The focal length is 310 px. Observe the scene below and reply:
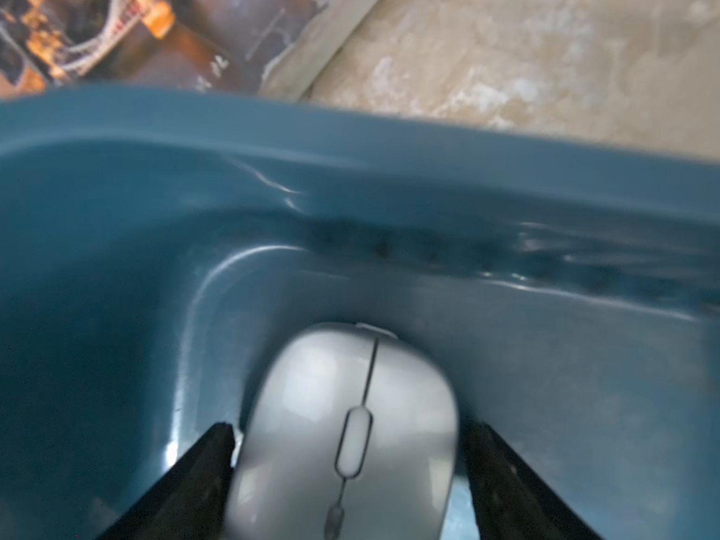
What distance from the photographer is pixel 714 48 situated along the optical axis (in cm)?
8.9

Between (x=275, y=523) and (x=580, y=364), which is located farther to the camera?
(x=580, y=364)

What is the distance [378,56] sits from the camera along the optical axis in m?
0.095

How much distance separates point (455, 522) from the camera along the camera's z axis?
100 mm

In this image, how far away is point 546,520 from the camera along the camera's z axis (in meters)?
0.062

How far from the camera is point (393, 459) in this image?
0.079 meters

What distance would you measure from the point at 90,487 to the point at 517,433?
0.127 meters

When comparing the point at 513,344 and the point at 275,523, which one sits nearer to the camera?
the point at 275,523

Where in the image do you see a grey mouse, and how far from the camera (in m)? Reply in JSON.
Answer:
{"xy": [345, 425], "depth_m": 0.078}

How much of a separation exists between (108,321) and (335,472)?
70 millimetres

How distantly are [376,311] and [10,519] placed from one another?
9.9cm

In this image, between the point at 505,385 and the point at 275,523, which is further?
the point at 505,385

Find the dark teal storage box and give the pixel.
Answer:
(392, 141)

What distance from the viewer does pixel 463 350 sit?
0.097 metres

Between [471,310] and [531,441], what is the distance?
1.71 inches

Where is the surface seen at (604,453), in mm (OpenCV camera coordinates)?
(75, 52, 99)

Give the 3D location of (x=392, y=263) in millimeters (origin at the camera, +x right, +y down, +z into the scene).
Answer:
(9, -2, 95)

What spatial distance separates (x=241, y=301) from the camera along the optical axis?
3.91 inches

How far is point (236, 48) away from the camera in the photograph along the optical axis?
0.269ft
